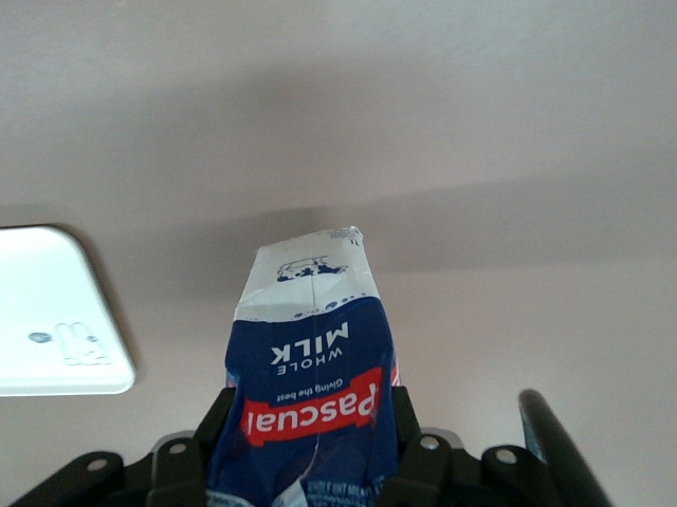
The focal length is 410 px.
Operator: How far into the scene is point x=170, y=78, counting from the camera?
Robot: ~331mm.
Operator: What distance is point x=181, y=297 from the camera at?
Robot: ~434mm.
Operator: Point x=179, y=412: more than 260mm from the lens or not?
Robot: Yep.
